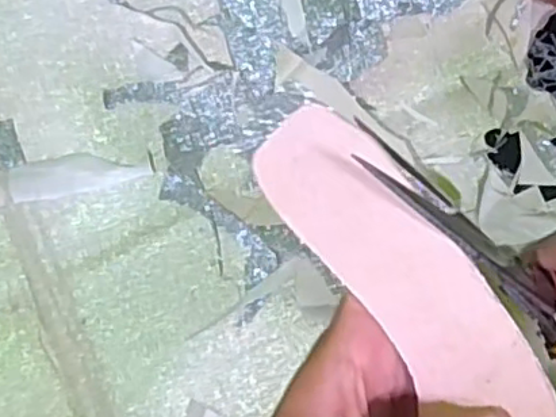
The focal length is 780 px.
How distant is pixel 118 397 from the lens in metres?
0.680

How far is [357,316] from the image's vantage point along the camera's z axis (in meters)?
0.297

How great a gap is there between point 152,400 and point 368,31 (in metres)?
0.362

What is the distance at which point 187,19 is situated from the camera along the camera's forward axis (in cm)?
70.9

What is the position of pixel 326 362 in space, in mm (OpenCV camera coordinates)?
(20, 56, 291)

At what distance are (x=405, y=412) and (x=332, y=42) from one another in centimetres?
43.0

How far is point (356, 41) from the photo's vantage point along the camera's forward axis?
0.674 metres

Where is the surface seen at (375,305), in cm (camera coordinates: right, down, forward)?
(3.8, 3.6, 29.5)

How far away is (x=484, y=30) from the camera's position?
2.205ft

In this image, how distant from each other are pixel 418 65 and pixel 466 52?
4.4 centimetres

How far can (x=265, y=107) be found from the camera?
68.0 centimetres

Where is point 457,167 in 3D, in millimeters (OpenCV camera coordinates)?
(157, -36, 659)

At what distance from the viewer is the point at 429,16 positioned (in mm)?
680

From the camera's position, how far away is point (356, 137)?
27.0cm

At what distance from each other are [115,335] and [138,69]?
231mm

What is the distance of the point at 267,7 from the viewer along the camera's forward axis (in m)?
0.683
